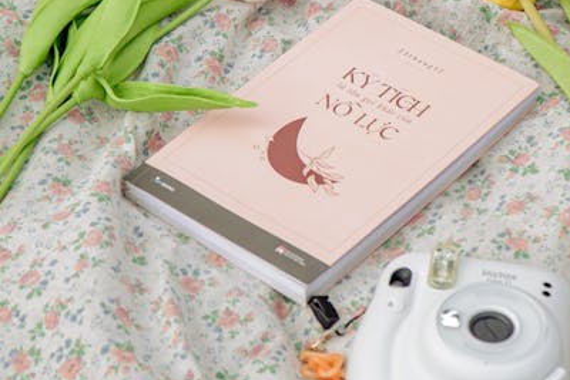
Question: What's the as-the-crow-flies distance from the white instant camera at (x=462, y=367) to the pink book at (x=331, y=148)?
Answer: 20.6 centimeters or so.

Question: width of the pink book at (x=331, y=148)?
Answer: 12.0 centimeters or so.

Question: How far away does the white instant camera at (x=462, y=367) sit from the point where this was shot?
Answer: Roughly 97.7 centimeters from the viewpoint.

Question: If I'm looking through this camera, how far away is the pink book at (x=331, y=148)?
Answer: Depth: 114.5 centimeters.

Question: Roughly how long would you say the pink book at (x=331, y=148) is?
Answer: Looks like 20.7 centimeters.

